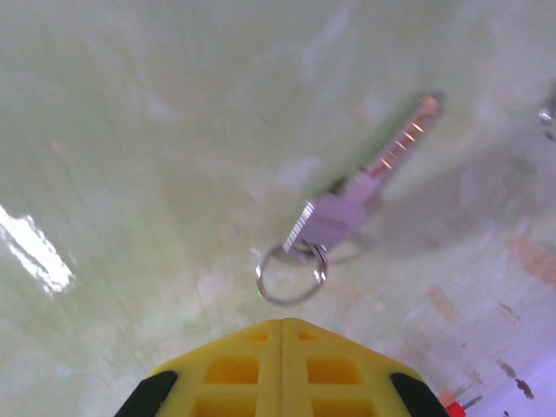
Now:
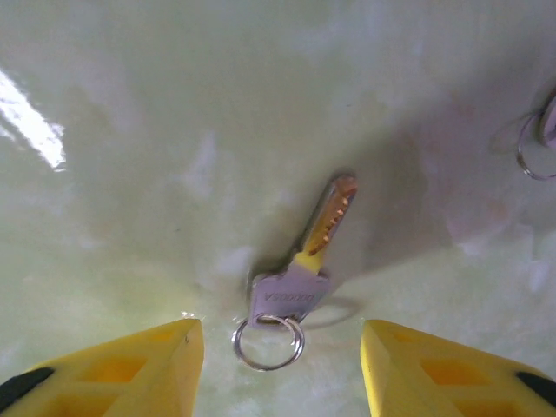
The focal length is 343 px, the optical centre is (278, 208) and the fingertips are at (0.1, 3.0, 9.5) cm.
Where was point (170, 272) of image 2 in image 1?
[231, 172]
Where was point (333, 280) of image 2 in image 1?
[366, 213]
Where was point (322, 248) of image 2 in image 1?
[382, 174]
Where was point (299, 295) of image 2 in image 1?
[341, 223]
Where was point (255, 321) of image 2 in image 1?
[289, 248]
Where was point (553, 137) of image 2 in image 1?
out of view
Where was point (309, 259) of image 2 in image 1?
[368, 183]
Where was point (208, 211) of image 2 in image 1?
[303, 102]
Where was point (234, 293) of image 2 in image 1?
[280, 212]
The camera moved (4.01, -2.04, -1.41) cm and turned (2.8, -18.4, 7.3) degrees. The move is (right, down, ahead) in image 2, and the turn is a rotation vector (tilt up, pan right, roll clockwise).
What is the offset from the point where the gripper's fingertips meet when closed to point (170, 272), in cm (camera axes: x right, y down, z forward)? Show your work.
In image 1: (231, 172)
Lens distortion: small
Corrected for the turn = (231, 172) rotated by (-2.8, 18.4, -7.3) degrees = (339, 188)
Disparity in x = 339 - 170 = 169 px
Pixels from centre = 339 - 278 = 61 px
Depth = (focal length * move right - pixels from centre * move ahead) / disparity = (343 * 4.01 - 61 * (-1.41)) / 169 = (1375.43 - (-86.01)) / 169 = 1461.44 / 169 = 8.6 cm
Right of the camera = (x - centre x) * depth / focal length = (170 - 278) * 8.6 / 343 = -2.7 cm
Down from the camera = (y - centre y) * depth / focal length = (272 - 208) * 8.6 / 343 = 1.6 cm
Offset = (right, down, depth) - fingertips = (-2.7, 1.6, 8.6) - (0.1, 3.0, 9.5) = (-2.8, -1.4, -0.9) cm
Would closing now pinch that exact spot? maybe
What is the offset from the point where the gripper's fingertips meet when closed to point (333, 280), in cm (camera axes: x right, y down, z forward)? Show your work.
In image 1: (366, 213)
Lens distortion: small
Corrected for the turn = (366, 213) rotated by (-2.8, 18.4, -7.3) degrees = (500, 211)
Disparity in x = 500 - 333 = 167 px
Pixels from centre = 500 - 278 = 222 px
Depth = (focal length * move right - pixels from centre * move ahead) / disparity = (343 * 4.01 - 222 * (-1.41)) / 167 = (1375.43 - (-313.02)) / 167 = 1688.45 / 167 = 10.1 cm
Right of the camera = (x - centre x) * depth / focal length = (333 - 278) * 10.1 / 343 = 1.6 cm
Down from the camera = (y - centre y) * depth / focal length = (280 - 208) * 10.1 / 343 = 2.1 cm
Offset = (right, down, depth) - fingertips = (1.6, 2.1, 10.1) - (0.1, 3.0, 9.5) = (1.5, -0.9, 0.6) cm
Would closing now pinch that exact spot? maybe
